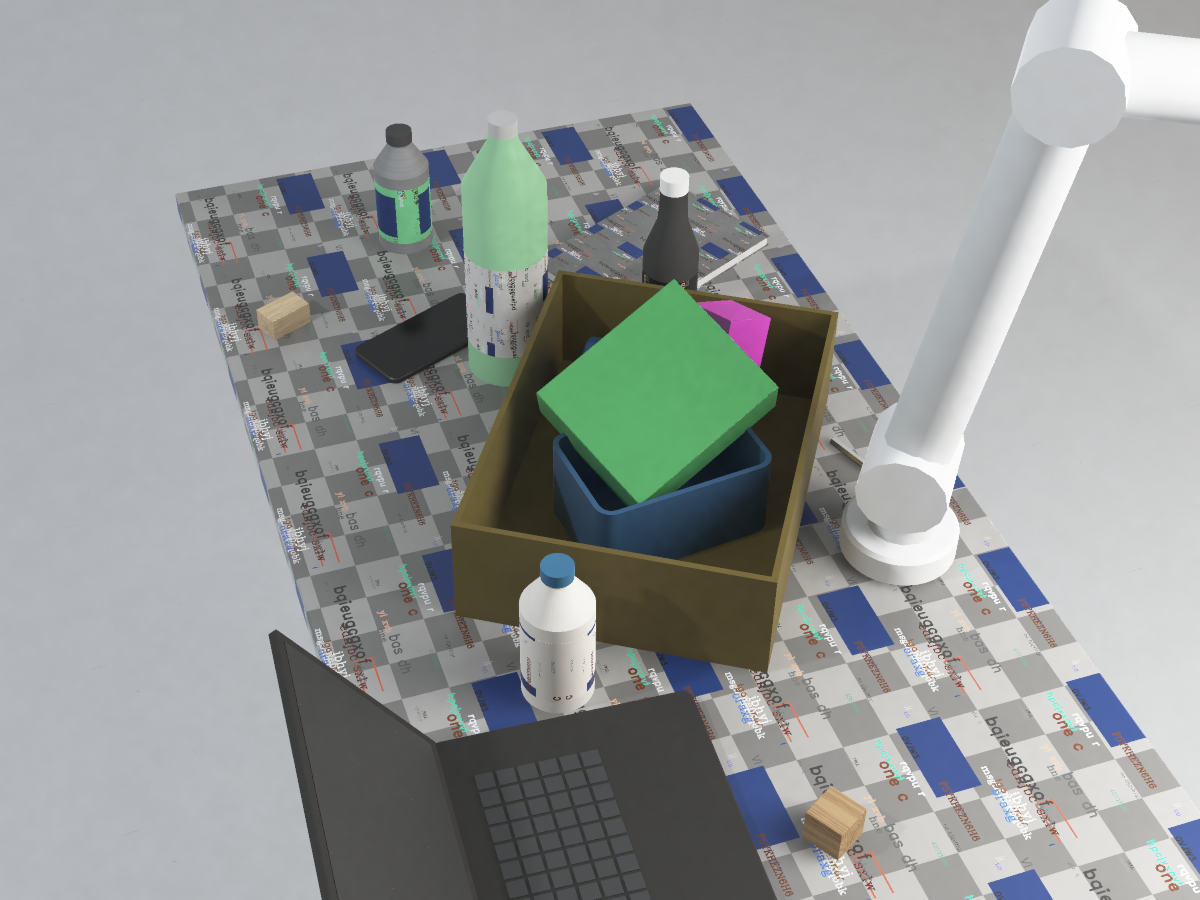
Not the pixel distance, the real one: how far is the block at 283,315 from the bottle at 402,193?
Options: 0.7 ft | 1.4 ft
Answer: 0.7 ft
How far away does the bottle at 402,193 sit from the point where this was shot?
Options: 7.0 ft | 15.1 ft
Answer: 7.0 ft
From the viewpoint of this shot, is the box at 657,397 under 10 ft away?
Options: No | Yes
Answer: Yes
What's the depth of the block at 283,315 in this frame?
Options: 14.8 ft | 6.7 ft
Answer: 6.7 ft
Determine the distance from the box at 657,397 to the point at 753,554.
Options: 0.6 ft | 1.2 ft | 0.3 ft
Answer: 0.6 ft
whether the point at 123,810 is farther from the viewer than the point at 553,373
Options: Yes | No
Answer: Yes
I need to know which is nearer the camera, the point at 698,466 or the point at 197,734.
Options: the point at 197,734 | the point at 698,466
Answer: the point at 698,466
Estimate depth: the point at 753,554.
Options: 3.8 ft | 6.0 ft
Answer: 6.0 ft
